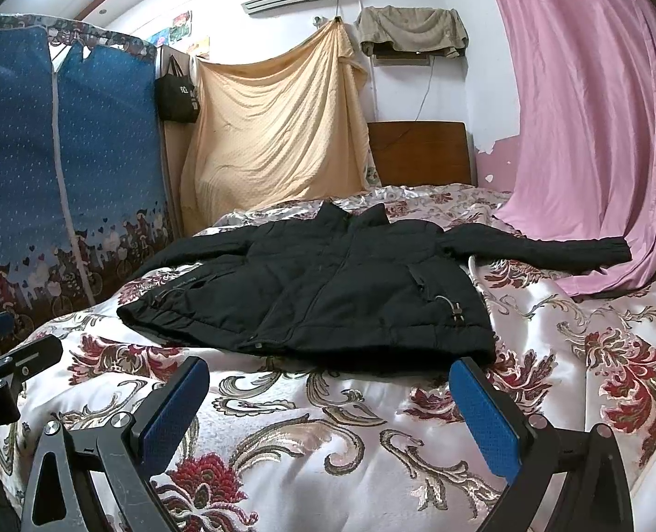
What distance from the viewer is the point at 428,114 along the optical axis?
171.7 centimetres

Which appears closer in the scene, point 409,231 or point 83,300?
point 409,231

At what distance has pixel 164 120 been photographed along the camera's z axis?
1308 millimetres

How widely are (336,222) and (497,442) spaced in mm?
725

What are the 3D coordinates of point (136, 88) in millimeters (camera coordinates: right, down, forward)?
(-984, -938, 1014)

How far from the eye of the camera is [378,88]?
174.1 centimetres

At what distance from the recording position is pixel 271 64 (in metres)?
1.618

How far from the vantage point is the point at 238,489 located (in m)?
0.085

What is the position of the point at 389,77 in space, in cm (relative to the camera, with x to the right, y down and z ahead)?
(44.5, -136.6, 169.9)

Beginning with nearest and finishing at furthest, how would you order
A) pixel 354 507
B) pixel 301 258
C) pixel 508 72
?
pixel 354 507
pixel 301 258
pixel 508 72

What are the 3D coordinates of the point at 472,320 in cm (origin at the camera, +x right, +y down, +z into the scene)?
(10.4, 3.8, 18.3)

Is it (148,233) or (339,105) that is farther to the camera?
(339,105)

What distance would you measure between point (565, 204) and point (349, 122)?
5.004 ft

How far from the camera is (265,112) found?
161.6 cm

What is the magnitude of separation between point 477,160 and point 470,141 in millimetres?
162

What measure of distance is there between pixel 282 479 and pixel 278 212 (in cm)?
107.0

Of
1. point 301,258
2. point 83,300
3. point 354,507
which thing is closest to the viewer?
point 354,507

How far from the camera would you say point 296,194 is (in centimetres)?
144.0

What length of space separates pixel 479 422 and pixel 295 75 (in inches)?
82.06

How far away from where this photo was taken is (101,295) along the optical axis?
2.772 ft

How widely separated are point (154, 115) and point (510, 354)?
1741mm

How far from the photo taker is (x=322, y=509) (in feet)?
0.248

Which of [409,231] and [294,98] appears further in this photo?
[294,98]
